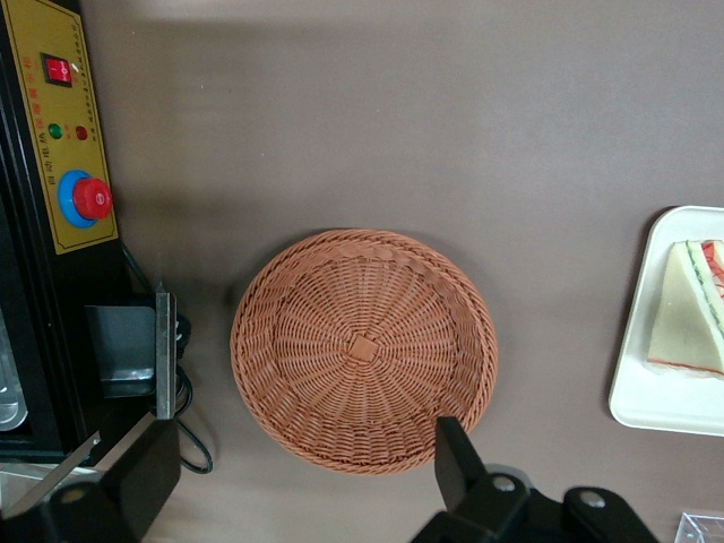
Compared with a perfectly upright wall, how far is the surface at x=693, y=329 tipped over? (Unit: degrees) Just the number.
3
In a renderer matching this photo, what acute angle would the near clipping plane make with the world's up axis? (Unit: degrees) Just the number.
74
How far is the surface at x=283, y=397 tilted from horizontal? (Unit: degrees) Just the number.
52
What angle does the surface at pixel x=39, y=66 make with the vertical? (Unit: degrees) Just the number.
2
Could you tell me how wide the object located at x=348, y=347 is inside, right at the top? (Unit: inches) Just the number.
10.8
